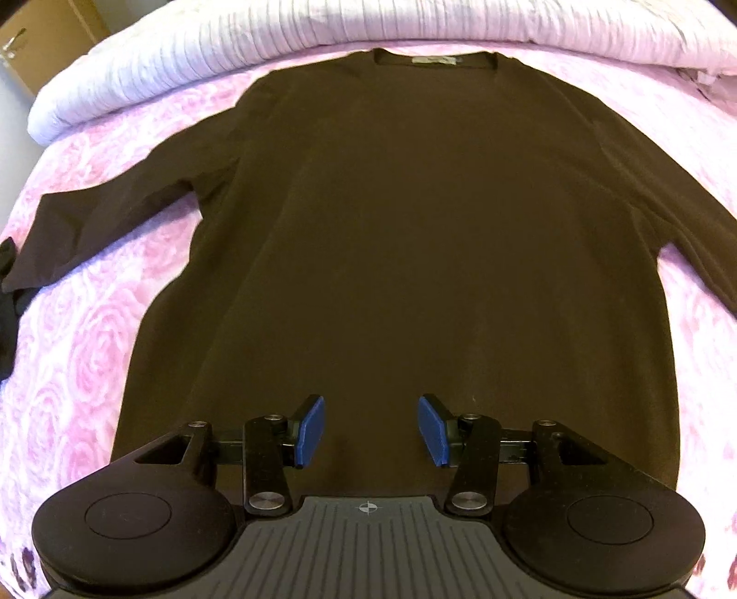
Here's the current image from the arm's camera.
Checking: how far is the spot at pixel (151, 146) from my camera right now?
=> About 14.3 in from the camera.
Compare the depth of the spot at pixel (346, 265) and the spot at pixel (571, 398). Which is farther?
=> The spot at pixel (346, 265), by depth.
Work out whether the spot at pixel (190, 205) or the spot at pixel (143, 428) is the more distant one.
=> The spot at pixel (190, 205), it's more distant.
please estimate depth for the spot at pixel (455, 238)
=> Close to 9.7 in.
So how far away from us is the spot at pixel (626, 164) in this picture?
=> Estimated at 9.9 in.
